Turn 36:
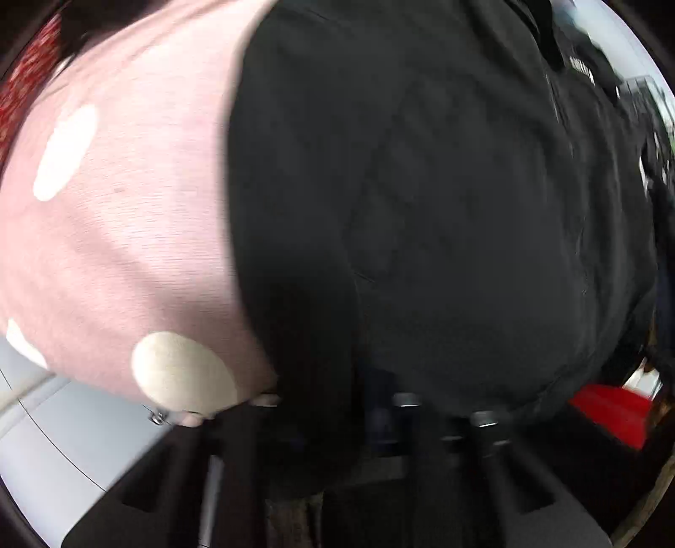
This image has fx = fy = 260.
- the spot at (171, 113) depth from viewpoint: 6.0 centimeters
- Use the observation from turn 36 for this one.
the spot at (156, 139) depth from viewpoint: 6.0 centimeters
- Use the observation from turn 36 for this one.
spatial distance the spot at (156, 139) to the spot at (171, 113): 1.0 centimeters
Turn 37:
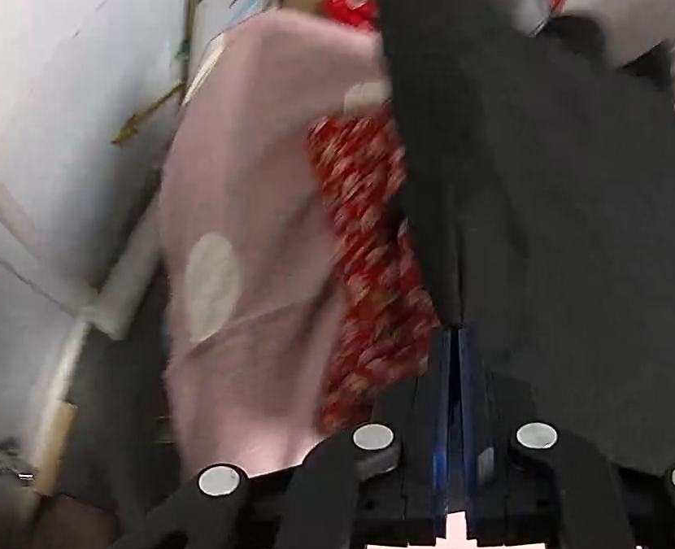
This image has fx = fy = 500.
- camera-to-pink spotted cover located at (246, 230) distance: 34.7 centimeters
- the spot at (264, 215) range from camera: 34.6 centimeters
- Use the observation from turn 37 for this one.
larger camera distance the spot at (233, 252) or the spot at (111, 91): The spot at (111, 91)
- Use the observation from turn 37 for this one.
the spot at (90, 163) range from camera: 72.1 centimeters
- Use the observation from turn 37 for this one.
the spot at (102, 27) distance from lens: 52.1 centimeters
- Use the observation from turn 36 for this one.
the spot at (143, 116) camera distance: 5.7 centimeters
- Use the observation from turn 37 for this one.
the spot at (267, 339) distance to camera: 32.7 centimeters
